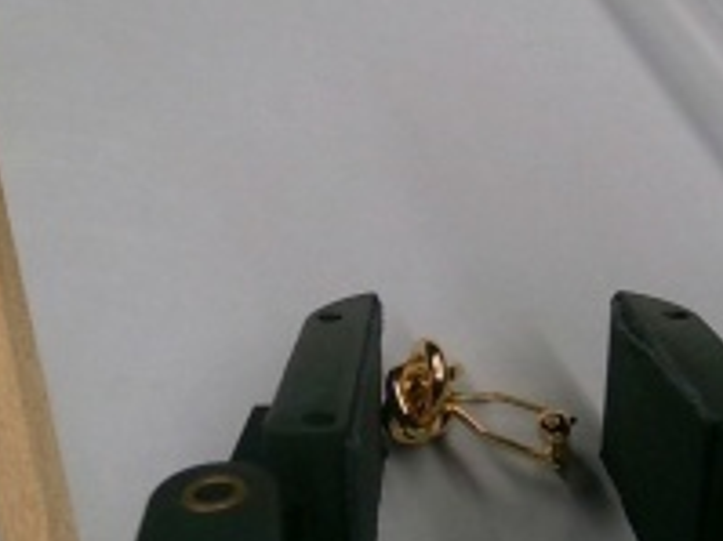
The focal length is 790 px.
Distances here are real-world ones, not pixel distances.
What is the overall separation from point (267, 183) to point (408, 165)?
0.078ft

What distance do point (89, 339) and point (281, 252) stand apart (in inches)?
1.24

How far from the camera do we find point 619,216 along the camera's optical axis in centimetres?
12.6

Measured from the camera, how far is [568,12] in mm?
150

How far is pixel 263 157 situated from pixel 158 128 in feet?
0.066

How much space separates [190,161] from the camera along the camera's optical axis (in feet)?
0.452

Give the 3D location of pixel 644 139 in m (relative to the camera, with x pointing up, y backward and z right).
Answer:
(0.022, -0.133, 0.049)

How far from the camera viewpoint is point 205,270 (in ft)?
0.415

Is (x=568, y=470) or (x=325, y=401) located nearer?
(x=325, y=401)

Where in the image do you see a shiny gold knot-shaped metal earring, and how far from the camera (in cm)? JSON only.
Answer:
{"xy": [463, 408], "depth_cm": 11.1}

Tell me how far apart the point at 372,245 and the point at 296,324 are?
0.059ft

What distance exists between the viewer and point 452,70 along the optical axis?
0.144 m

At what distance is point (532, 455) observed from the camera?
0.350 ft

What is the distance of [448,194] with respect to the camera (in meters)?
0.130

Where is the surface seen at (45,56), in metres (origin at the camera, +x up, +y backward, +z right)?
(0.039, -0.153, -0.058)

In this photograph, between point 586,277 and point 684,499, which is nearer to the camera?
point 684,499

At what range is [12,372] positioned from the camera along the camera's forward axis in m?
0.120

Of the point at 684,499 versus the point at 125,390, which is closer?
the point at 684,499
